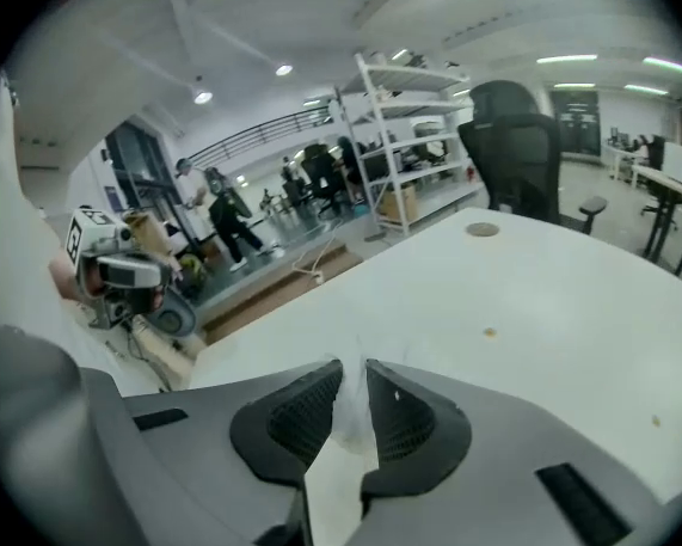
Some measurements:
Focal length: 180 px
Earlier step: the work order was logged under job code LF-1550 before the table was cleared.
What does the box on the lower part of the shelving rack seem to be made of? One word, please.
Cardboard
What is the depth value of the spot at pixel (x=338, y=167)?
9.7 ft
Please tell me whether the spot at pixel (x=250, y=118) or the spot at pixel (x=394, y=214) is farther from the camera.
the spot at pixel (x=250, y=118)
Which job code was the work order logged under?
The work order was logged under job code LF-1550.
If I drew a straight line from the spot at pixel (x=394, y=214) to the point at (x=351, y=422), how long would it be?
7.2 ft
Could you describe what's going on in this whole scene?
A gripper with dark, textured fingers is held over a white table, with something pale and wispy between its tips. A second handheld device with a black-and-white marker is on the left. Behind the table is a large indoor workspace with office chairs, a metal shelving rack, ceiling lights and someone standing in the background.
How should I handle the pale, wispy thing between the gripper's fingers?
Gently, with a light pinch
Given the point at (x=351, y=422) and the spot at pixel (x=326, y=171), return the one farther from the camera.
the spot at pixel (x=326, y=171)
